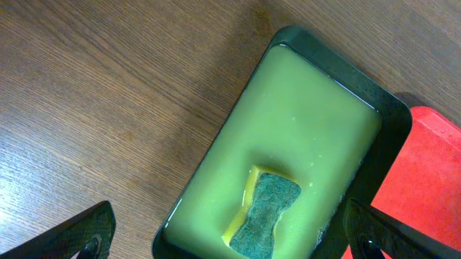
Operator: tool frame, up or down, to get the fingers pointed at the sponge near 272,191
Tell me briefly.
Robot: You'd move down.
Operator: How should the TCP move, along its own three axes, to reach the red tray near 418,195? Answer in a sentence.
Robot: Move the gripper 25.4 centimeters to the right, 14.5 centimeters down and 17.2 centimeters forward.
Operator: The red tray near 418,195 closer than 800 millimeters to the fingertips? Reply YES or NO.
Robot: YES.
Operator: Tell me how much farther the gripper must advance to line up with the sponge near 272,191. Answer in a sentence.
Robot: The sponge near 272,191 lies ahead of the gripper tips, along the gripper axis, by 12.3 centimeters.
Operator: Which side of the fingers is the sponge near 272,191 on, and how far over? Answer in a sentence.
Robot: The side-to-side move that centers the gripper on the sponge near 272,191 is 4.4 centimeters to the right.
